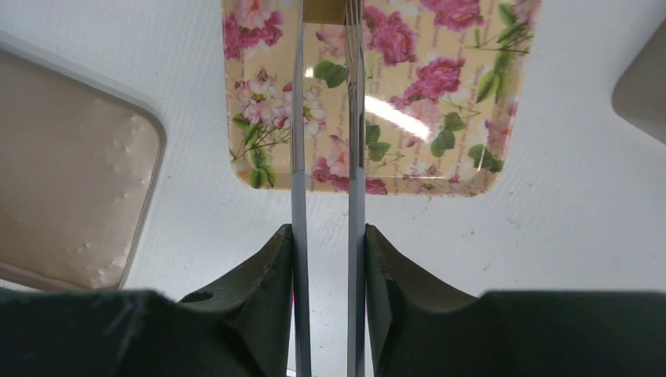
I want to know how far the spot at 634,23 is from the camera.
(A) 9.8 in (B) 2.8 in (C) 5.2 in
A
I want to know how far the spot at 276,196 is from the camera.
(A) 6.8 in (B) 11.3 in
B
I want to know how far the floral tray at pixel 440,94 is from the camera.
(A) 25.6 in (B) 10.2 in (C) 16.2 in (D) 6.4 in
B
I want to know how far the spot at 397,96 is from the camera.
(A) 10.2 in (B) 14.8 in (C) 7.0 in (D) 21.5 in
A
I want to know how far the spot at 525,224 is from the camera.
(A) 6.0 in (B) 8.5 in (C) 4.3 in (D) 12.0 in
D
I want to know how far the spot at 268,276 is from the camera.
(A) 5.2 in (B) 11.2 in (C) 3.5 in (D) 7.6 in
C
